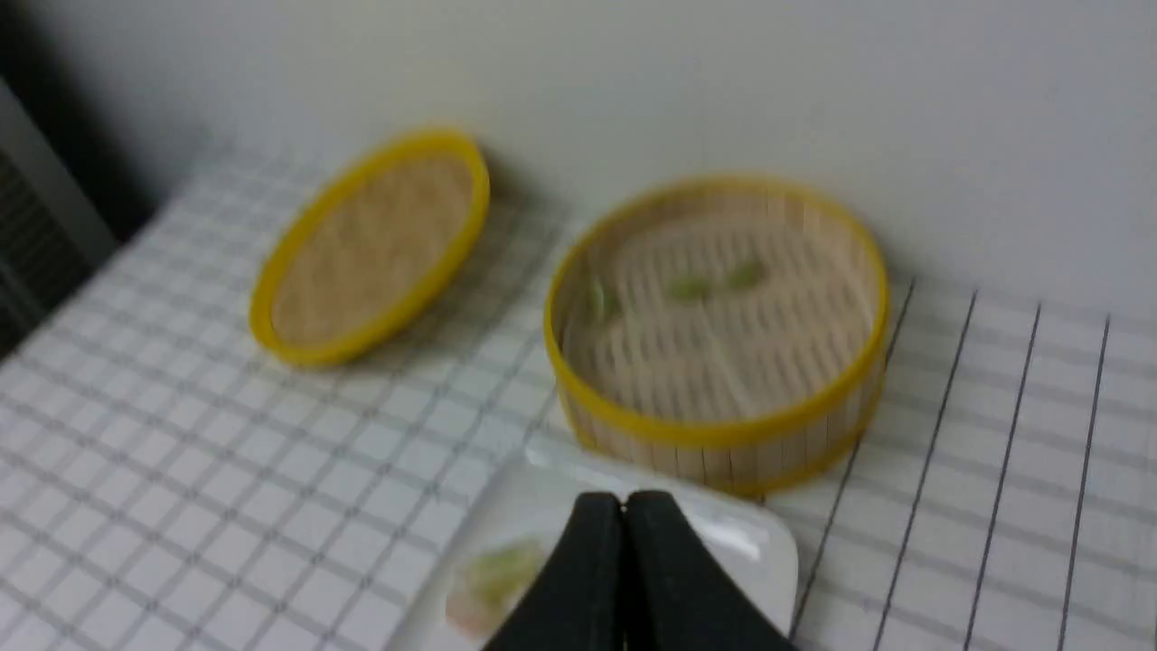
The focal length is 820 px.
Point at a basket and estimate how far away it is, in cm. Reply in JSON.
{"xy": [723, 435], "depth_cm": 53.9}
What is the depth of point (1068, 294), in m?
0.63
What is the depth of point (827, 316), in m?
0.64
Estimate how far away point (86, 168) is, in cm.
136.8
